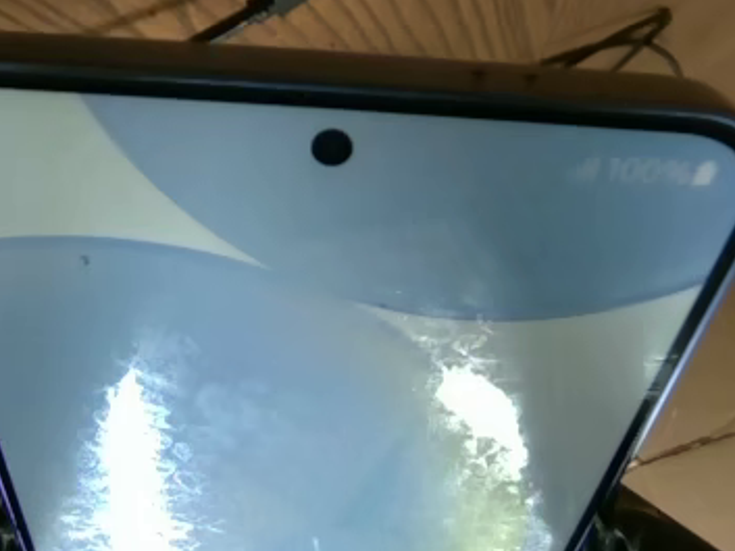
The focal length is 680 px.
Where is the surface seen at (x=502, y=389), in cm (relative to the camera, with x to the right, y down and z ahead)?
(1.4, 1.2, 7.4)

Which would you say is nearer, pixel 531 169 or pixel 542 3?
pixel 531 169

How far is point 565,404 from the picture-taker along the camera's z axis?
0.247 feet

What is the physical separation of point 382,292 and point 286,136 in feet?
0.06

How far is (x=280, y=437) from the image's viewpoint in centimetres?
7.6

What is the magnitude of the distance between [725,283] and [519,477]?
1.23 inches

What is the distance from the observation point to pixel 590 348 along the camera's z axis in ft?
0.23

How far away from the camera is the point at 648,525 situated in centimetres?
8.0

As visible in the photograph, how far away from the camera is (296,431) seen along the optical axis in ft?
0.25

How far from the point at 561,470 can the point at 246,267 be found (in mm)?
45

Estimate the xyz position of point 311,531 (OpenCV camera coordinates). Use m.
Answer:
(-0.007, 0.033, 0.086)

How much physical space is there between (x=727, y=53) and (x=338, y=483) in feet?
2.31

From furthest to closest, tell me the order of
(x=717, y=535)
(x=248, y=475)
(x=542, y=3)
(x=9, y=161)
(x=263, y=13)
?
(x=717, y=535)
(x=542, y=3)
(x=263, y=13)
(x=248, y=475)
(x=9, y=161)

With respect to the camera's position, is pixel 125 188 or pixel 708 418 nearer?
pixel 125 188

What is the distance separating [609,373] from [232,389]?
40 mm

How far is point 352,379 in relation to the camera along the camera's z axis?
72 mm

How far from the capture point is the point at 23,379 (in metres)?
0.07

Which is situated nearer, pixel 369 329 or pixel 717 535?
pixel 369 329

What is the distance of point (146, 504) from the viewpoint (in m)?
0.08

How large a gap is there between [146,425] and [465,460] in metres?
0.04

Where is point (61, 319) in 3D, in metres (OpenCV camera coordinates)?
(-0.031, 0.004, 0.066)

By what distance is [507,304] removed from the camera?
6.8 centimetres

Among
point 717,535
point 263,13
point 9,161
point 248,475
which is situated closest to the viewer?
point 9,161
